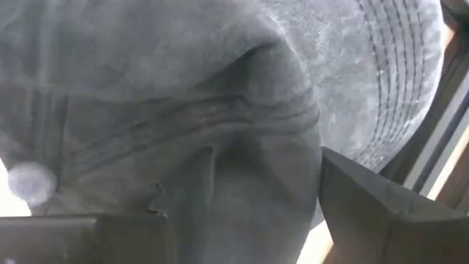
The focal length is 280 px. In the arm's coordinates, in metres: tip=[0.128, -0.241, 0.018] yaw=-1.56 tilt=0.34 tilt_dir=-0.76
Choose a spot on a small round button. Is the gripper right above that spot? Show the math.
Small round button: pixel (31, 179)
Spot straight below the gripper: (267, 157)
Gap right in the picture ≈ -0.092 m
Gap up in the picture ≈ -0.010 m
Picture right, in the arm's axes = (cos(yaw), sin(yaw)) = (cos(-1.56), sin(-1.56)) = (0.011, -1.000)
Picture up, in the arm's axes = (-sin(yaw), cos(yaw)) = (1.000, 0.011)
Move = gap right · picture right + gap up · picture up = -0.092 · (0.011, -1.000) + (-0.010) · (1.000, 0.011) = (-0.011, 0.092) m
New position = tip + move = (0.128, -0.241) + (-0.011, 0.092) = (0.117, -0.149) m
Distance to move = √((-0.011)² + 0.092²) = 0.093 m
Lined up (within 0.02 m)? 0.093 ≥ 0.02, so no
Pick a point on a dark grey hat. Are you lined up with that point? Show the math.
Dark grey hat: pixel (174, 70)
Spot straight below the gripper: (267, 157)
Gap right in the picture ≈ -0.035 m
Gap up in the picture ≈ 0.033 m
Picture right, in the arm's axes = (cos(yaw), sin(yaw)) = (cos(-1.56), sin(-1.56)) = (0.011, -1.000)
Picture up, in the arm's axes = (-sin(yaw), cos(yaw)) = (1.000, 0.011)
Move = gap right · picture right + gap up · picture up = -0.035 · (0.011, -1.000) + 0.033 · (1.000, 0.011) = (0.033, 0.035) m
New position = tip + move = (0.128, -0.241) + (0.033, 0.035) = (0.161, -0.206) m
Distance to move = √(0.033² + 0.035²) = 0.048 m
Lined up (within 0.02 m)? 0.048 ≥ 0.02, so no
